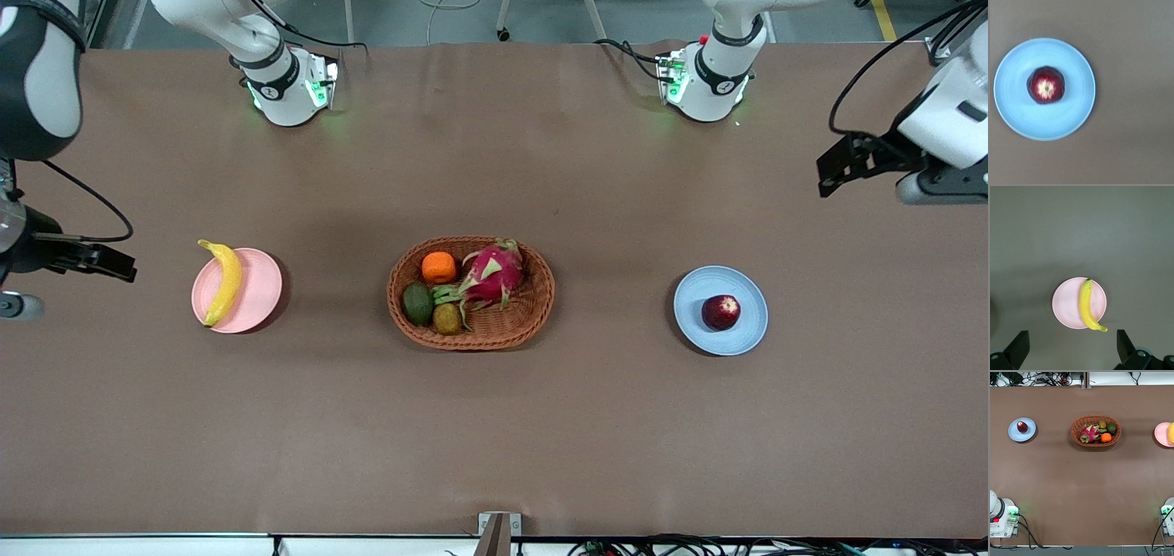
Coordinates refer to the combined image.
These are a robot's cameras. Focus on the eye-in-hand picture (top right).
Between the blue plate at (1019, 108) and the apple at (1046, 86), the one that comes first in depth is the apple.
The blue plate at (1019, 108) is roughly 20.2 centimeters across.
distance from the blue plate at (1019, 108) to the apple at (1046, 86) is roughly 11.4 centimeters
